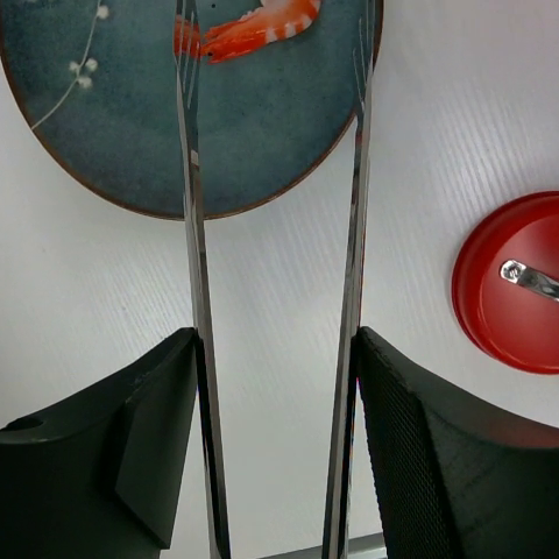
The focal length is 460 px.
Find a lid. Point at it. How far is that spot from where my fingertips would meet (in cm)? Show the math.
Where the fingertips would meet: at (274, 338), depth ≈ 14.9 cm
Lid: at (546, 274), depth ≈ 25.1 cm
Forward = object depth - fingertip depth = 25.1 - 14.9 = 10.2 cm
Right of the fingertips ≈ 15.2 cm
Down from the fingertips ≈ -2.2 cm
Total distance = √(forward² + right² + down²) = √(10.2² + 15.2² + (-2.2)²) = 18.4 cm
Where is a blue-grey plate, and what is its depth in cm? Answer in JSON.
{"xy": [277, 104], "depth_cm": 25.7}
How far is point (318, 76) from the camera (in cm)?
24.8
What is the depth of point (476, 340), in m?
0.273
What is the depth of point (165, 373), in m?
0.107
